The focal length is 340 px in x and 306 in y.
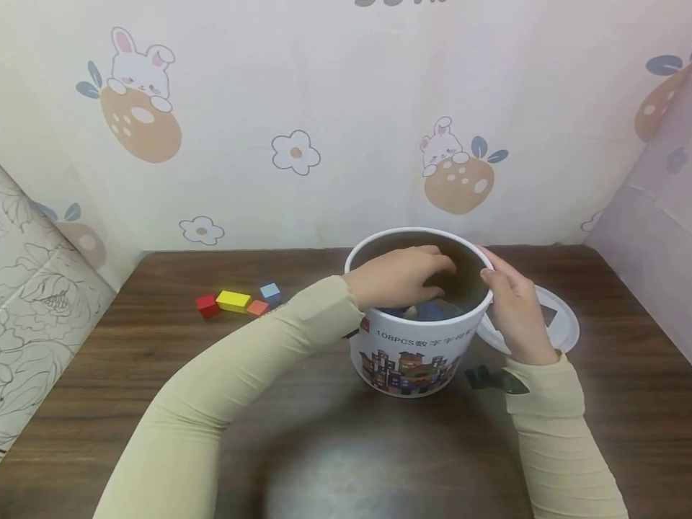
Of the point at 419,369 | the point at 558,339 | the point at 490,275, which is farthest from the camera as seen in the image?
the point at 558,339

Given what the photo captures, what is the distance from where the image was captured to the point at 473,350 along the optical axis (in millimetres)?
542

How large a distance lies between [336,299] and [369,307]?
0.045 metres

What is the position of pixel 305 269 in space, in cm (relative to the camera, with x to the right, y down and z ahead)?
(-8.3, 2.3, 70.5)

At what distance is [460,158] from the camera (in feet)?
1.968

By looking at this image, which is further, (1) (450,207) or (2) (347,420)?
(1) (450,207)

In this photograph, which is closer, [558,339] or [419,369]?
[419,369]

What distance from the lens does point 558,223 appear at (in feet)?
2.258

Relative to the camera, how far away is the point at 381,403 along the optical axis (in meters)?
0.496

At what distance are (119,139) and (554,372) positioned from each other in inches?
28.54

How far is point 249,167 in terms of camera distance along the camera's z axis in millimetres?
613

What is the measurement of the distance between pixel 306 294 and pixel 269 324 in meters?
0.047

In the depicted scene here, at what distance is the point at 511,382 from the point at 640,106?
49.2cm

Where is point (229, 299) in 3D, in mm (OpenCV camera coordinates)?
(-212, 80, 618)

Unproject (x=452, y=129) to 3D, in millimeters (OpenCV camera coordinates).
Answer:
(183, -247, 574)

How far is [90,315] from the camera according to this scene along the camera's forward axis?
0.620 m

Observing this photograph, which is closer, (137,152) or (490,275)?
(490,275)

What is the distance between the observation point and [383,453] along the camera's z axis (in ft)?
1.447

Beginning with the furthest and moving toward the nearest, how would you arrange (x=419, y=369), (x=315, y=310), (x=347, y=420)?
(x=347, y=420) → (x=419, y=369) → (x=315, y=310)

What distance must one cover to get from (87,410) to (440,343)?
513mm

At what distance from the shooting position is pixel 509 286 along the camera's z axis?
36.6 cm

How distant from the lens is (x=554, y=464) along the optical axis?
1.110ft

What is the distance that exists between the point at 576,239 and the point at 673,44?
0.395m
